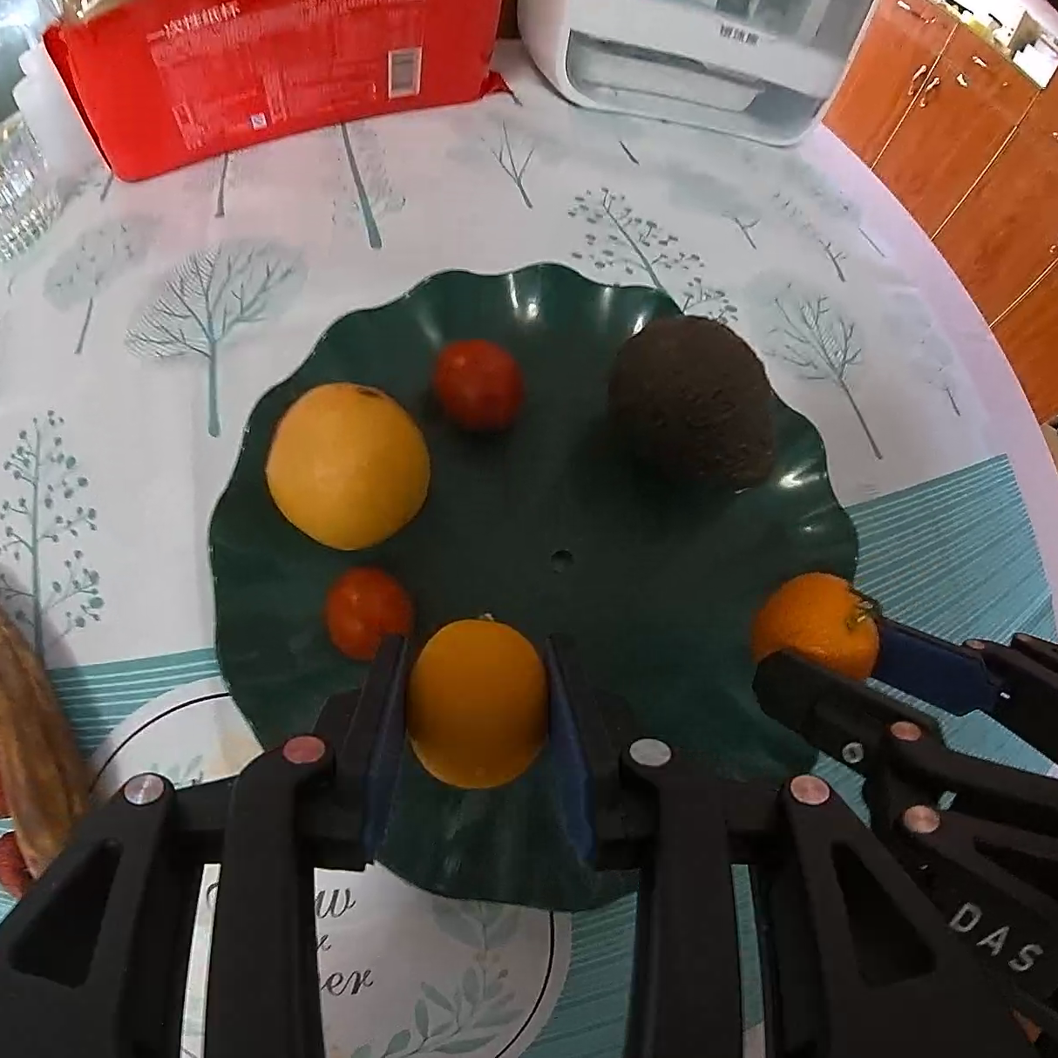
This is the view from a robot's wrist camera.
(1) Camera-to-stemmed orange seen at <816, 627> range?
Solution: About 4.5 in from the camera.
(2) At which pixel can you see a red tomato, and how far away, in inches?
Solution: <478, 385>, 7.4 in
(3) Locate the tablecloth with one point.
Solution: <820, 274>
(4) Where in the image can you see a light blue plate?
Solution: I can't tell, because I don't see any light blue plate.
